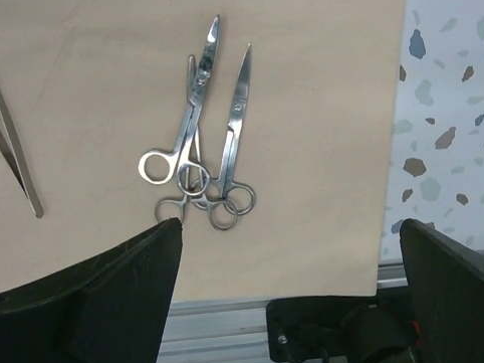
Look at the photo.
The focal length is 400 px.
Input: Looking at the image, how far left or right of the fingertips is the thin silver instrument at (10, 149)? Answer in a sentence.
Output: To line the gripper up with the thin silver instrument at (10, 149), it needs to move 8.3 inches to the left.
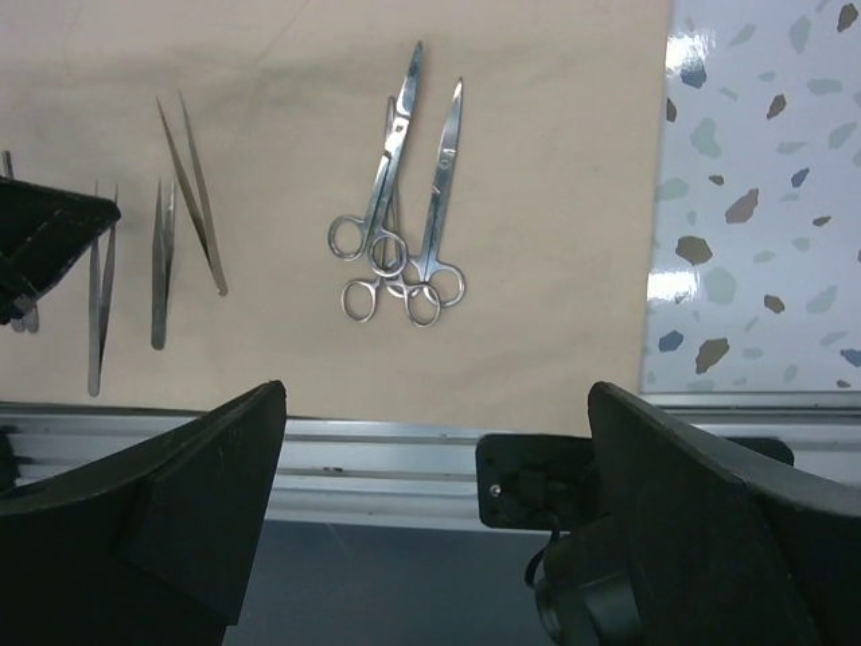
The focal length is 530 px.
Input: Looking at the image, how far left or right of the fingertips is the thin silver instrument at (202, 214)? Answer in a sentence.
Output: To line the gripper up with the thin silver instrument at (202, 214), it needs to move 6.3 inches to the left.
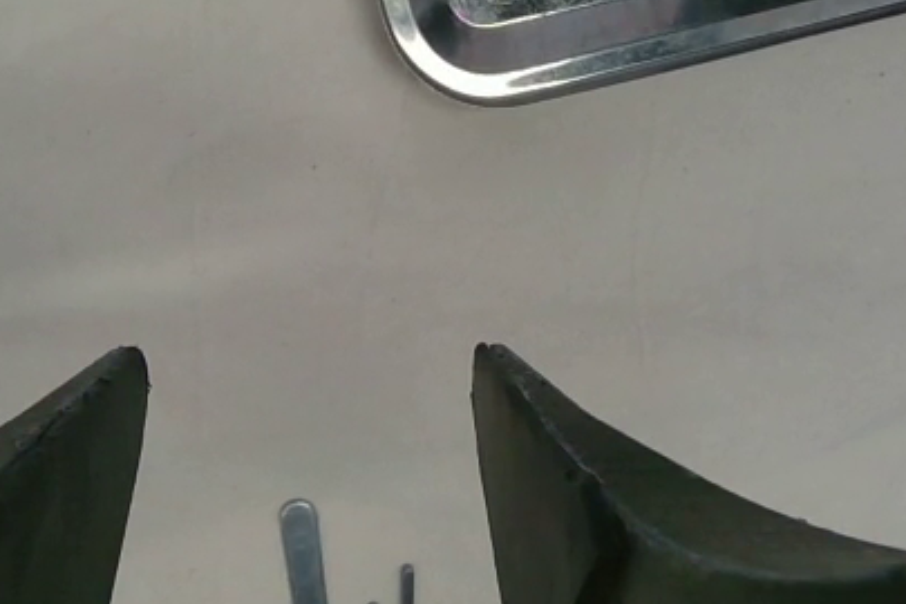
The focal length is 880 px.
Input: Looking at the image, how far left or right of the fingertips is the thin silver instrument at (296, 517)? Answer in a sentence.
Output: To line the gripper up with the thin silver instrument at (296, 517), it needs to move 0.4 inches to the left.
